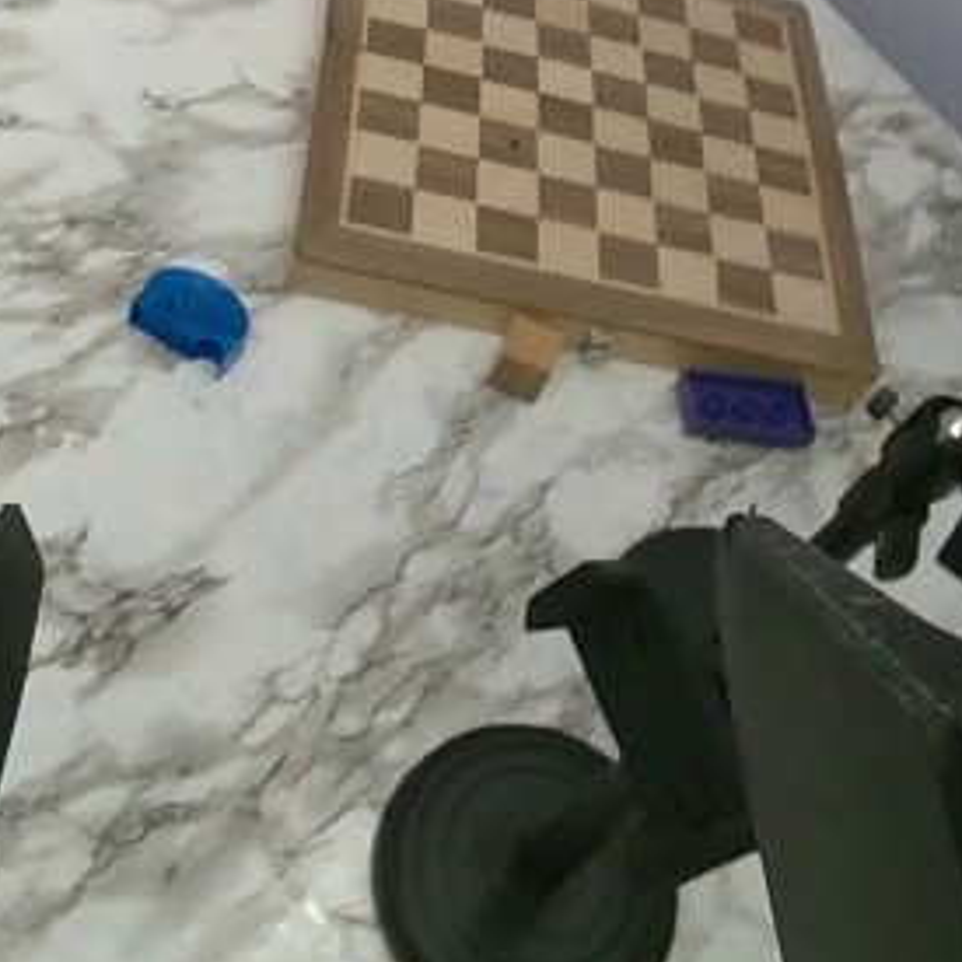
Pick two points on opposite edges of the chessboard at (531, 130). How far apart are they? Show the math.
Actual size ≈ 28.5 cm
Edges: (320, 88), (845, 194)
Apparent size = √((845 - 320)² + (194 - 88)²) = 536 px
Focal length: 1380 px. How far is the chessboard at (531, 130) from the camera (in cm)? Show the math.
Distance = focal length × actual size / apparent size = 1380 × 28.5 / 536 = 73.4 cm
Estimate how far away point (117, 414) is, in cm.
56.1
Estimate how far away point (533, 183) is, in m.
0.672
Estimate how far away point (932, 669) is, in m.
0.099
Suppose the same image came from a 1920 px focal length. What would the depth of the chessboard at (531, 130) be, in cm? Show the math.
Distance = focal length × actual size / apparent size = 1920 × 28.5 / 536 = 102.1 cm
